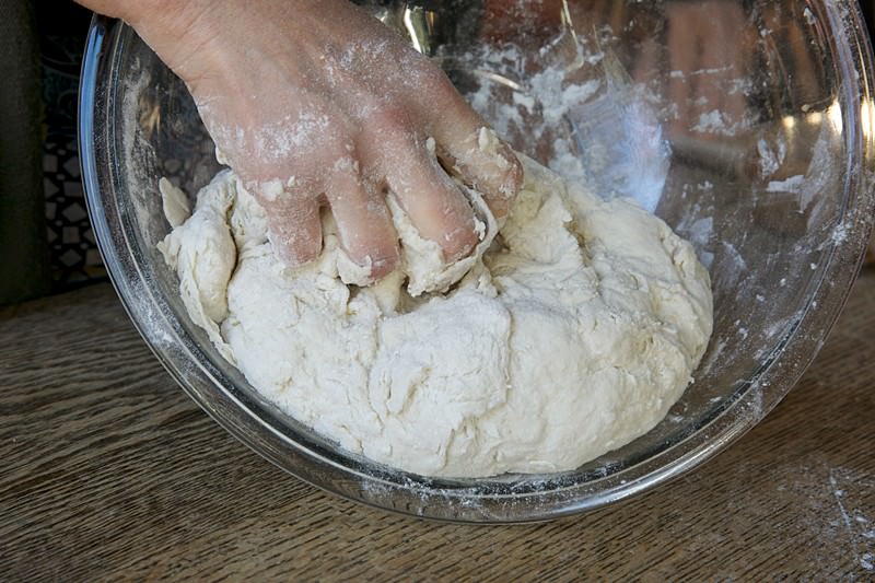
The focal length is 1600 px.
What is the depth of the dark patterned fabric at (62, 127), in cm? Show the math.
Edge pixels: (62, 0), (78, 286)
Physical span ≈ 11.4 cm
Span in the image = √((78 − 62)² + (286 − 0)²) = 286 px
Depth = focal length × physical span ÷ span in the image = 1600 × 11.4 ÷ 286 = 63.8 cm
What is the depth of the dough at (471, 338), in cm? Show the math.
Edge pixels: (183, 303), (711, 279)
Physical span ≈ 17.0 cm
Span in the image = √((711 − 183)² + (303 − 279)²) = 529 px
Depth = focal length × physical span ÷ span in the image = 1600 × 17.0 ÷ 529 = 51.4 cm
